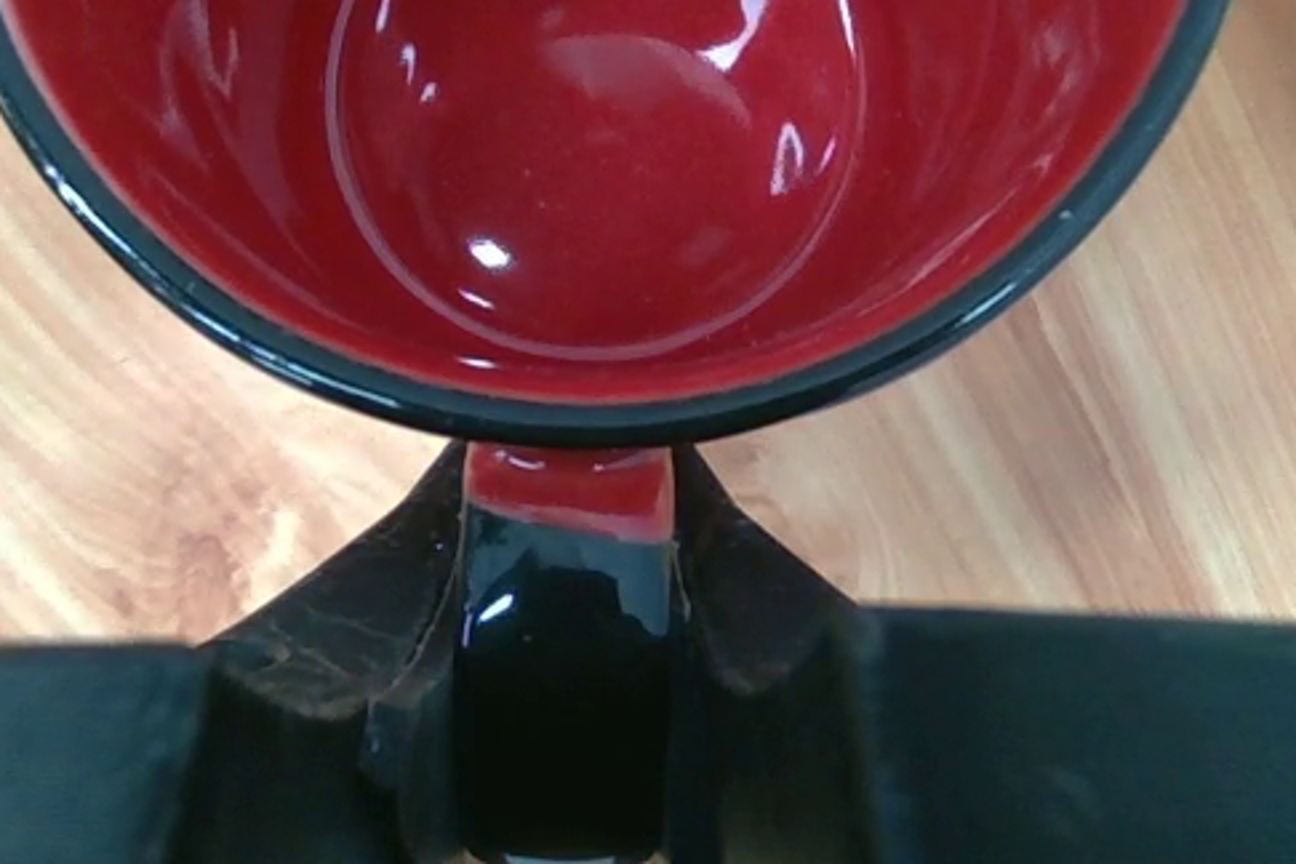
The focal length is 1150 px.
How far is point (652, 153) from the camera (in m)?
0.146
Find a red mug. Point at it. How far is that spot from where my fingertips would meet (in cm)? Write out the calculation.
Where the fingertips would meet: pixel (524, 452), depth: about 14.9 cm
Red mug: pixel (593, 33), depth: about 14.6 cm
Ahead = object depth - fingertip depth = 14.6 - 14.9 = -0.3 cm
Right of the fingertips: about 0.9 cm
Down from the fingertips: about -5.4 cm
Distance = sqrt(ahead^2 + right^2 + down^2) = sqrt((-0.3)^2 + 0.9^2 + (-5.4)^2) = 5.5 cm
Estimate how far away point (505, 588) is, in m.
0.089
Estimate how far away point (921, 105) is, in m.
0.127
